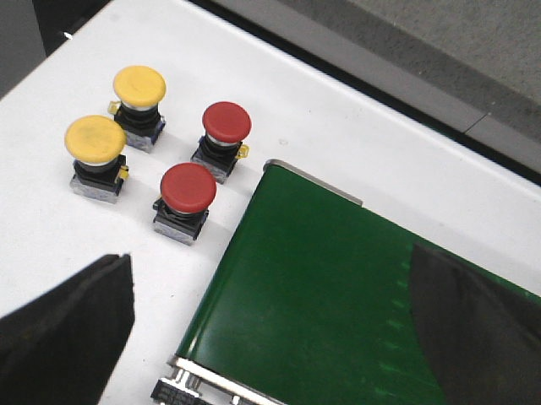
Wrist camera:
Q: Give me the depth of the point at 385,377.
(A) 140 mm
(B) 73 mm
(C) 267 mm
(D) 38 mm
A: (C) 267 mm
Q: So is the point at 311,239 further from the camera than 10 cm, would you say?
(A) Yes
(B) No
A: (A) Yes
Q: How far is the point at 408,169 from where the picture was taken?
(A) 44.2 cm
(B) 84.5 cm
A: (A) 44.2 cm
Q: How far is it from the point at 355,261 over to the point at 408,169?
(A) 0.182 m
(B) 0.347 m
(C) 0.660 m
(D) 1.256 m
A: (A) 0.182 m
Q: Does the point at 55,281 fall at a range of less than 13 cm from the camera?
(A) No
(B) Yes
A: (A) No
